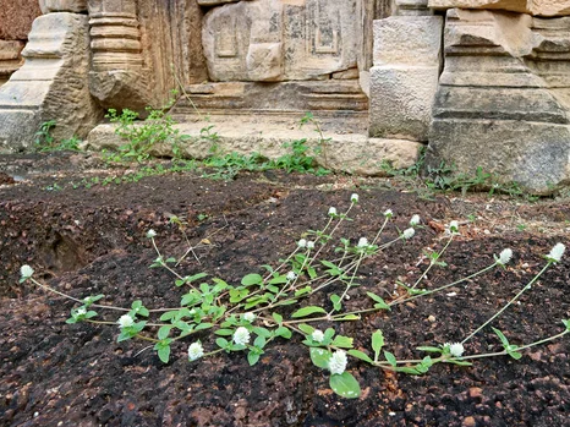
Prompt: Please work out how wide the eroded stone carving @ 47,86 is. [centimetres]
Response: Around 41 centimeters.

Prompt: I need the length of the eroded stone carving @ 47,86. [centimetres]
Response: Around 65 centimeters.

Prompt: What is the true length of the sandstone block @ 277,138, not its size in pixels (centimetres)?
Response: Around 124 centimeters.

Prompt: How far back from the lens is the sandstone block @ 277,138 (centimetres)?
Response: Around 271 centimeters.

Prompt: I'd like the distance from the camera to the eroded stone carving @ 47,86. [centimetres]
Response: Around 304 centimeters.

